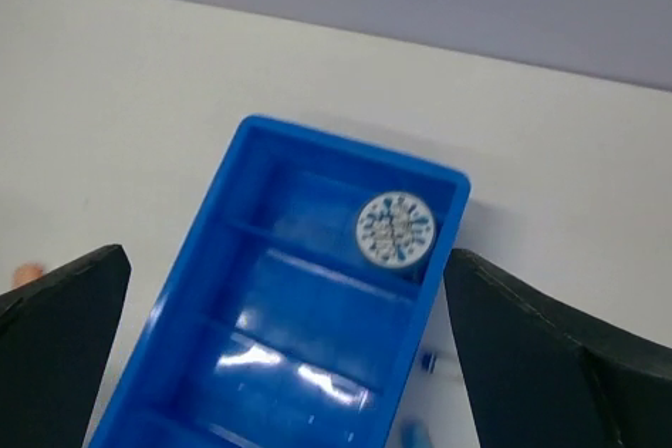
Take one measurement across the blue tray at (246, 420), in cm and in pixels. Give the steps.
Real span ≈ 19.3 cm
Opposite edges: (152, 313), (399, 398)
Span in pixels = √((399 − 152)² + (398 − 313)²) = 261 px
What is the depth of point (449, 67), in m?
0.549
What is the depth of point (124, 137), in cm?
60.3
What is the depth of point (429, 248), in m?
0.411
